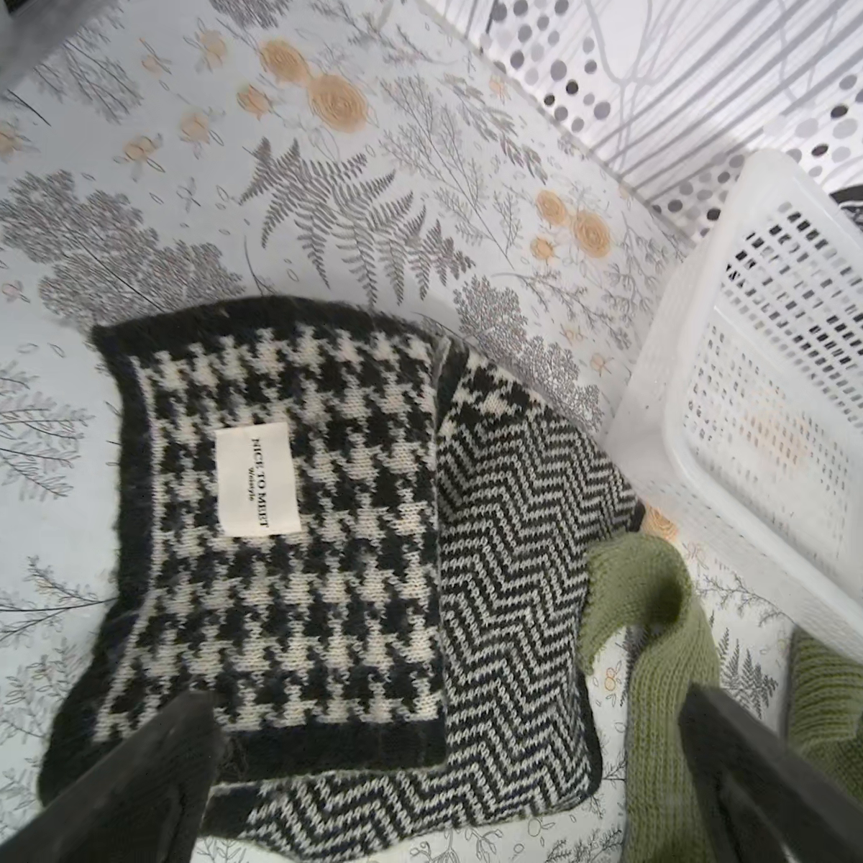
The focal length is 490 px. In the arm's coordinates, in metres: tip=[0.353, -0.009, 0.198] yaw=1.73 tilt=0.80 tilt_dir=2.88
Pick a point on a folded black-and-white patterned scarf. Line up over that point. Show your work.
Folded black-and-white patterned scarf: pixel (339, 597)
Going straight down, the gripper lands at: (323, 630)
Error right in the picture ≈ 0.005 m
Error up in the picture ≈ 0.012 m
Picture right, in the arm's axes = (cos(yaw), sin(yaw)) = (cos(1.73), sin(1.73)) = (-0.159, 0.987)
Picture up, in the arm's axes = (-sin(yaw), cos(yaw)) = (-0.987, -0.159)
Move = error right × picture right + error up × picture up = 0.005 × (-0.159, 0.987) + 0.012 × (-0.987, -0.159) = (-0.013, 0.003) m
New position = tip + move = (0.353, -0.009) + (-0.013, 0.003) = (0.340, -0.006) m
Distance to move = √((-0.013)² + 0.003²) = 0.013 m
Already lined up (within 0.02 m)? 0.013 < 0.02, so yes
